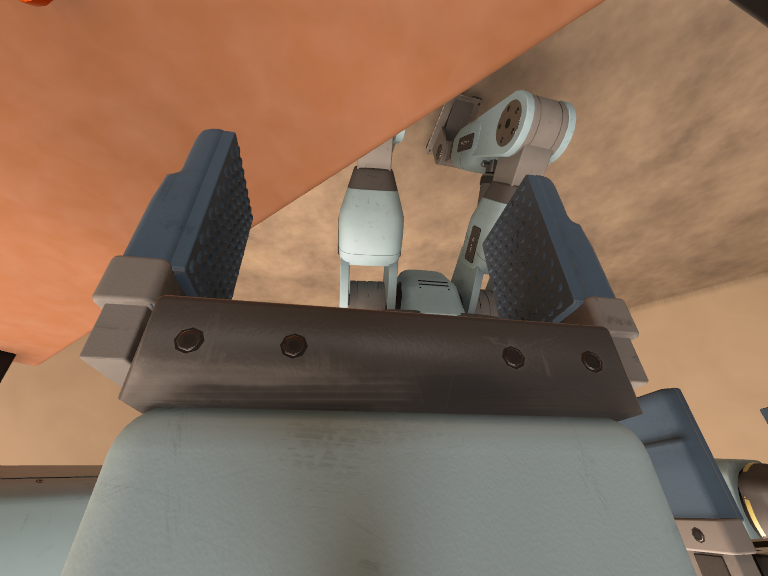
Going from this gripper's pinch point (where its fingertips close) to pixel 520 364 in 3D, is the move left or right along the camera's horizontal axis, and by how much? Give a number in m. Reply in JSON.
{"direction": "right", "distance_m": 0.028}

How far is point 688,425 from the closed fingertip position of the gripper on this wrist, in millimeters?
164

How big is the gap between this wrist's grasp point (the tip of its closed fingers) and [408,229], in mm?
1565

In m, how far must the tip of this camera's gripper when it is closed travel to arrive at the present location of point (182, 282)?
0.073

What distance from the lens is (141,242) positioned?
3.01 inches

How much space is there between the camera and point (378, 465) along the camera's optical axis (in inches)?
2.12

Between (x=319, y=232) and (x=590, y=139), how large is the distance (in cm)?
117.8

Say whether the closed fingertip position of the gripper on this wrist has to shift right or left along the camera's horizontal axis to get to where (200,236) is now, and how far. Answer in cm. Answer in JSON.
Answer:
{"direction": "left", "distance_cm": 4.3}

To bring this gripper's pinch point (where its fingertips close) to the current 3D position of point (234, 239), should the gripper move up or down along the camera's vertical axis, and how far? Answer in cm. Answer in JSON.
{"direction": "down", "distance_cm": 1.8}

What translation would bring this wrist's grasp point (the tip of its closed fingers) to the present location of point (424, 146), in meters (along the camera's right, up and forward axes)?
(0.152, 0.493, 1.158)

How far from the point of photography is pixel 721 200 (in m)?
1.566

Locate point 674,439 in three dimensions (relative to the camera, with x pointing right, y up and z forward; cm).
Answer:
(12.6, -6.6, 15.0)

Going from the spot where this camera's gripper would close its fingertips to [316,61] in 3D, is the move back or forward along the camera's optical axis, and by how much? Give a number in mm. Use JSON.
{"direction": "forward", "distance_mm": 155}

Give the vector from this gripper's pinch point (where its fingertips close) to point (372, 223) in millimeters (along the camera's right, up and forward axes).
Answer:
(-22, 97, 569)

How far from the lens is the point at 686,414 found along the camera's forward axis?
15.3cm

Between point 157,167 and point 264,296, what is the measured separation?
186.2 cm

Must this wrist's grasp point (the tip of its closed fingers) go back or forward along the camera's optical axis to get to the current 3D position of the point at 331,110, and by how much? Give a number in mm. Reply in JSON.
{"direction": "forward", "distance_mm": 190}

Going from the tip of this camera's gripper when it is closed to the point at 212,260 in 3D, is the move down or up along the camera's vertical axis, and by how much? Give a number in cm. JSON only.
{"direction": "down", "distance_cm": 2.6}

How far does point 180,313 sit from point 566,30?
4.274 ft

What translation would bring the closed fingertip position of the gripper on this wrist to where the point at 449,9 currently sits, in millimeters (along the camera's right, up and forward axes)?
(49, 172, 128)
